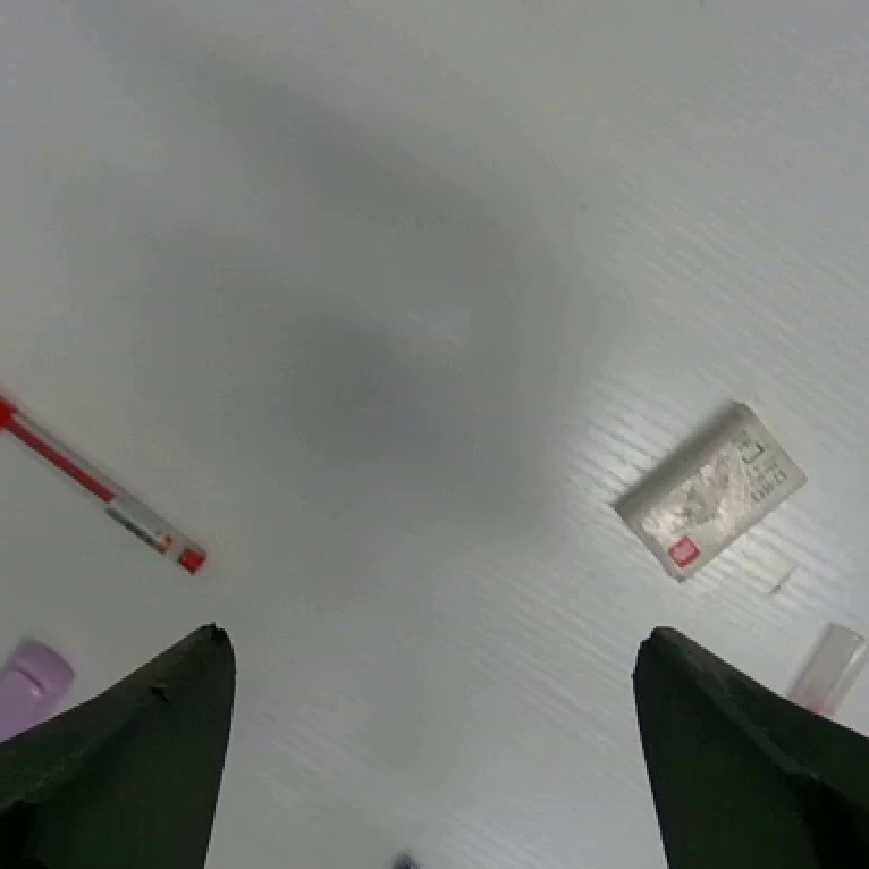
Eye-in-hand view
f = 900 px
Imagine wiping the image blank with a sideways stroke beginning at the right border. Does the white eraser vanish ahead of the centre point? yes
To drag the white eraser toward the middle of the image, which side of it do you hold, right or left? left
